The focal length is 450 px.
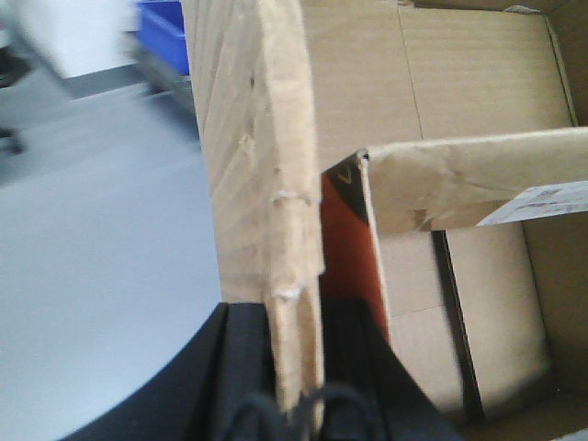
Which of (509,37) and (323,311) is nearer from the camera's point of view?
(323,311)

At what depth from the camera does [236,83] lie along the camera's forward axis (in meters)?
0.123

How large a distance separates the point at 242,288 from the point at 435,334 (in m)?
0.217

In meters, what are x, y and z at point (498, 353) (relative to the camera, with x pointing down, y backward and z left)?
(0.105, -0.312, -0.147)

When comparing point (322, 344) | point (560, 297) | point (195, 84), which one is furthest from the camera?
point (560, 297)

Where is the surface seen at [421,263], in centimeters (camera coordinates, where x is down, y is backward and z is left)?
(4.3, -30.6, -9.3)

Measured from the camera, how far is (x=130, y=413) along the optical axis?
0.220ft

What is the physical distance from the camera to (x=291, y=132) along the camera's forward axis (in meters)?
0.089

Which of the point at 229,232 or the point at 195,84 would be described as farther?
the point at 195,84

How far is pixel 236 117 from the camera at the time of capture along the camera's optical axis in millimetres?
128

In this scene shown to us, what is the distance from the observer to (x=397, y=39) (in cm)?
33.3

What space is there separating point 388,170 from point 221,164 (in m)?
0.061

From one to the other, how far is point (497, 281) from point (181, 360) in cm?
29.4

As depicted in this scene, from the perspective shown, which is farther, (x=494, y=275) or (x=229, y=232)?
(x=494, y=275)

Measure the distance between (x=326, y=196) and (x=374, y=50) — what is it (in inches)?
7.36

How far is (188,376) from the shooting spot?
0.077 m

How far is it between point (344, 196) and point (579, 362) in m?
0.258

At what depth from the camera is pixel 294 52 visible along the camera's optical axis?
0.300 feet

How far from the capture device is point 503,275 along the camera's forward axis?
32.4 cm

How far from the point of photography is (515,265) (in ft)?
1.083

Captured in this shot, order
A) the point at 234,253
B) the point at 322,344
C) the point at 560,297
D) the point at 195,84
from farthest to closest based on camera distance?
the point at 560,297, the point at 195,84, the point at 234,253, the point at 322,344

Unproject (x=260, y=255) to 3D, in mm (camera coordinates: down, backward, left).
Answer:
(13, -105, 5)
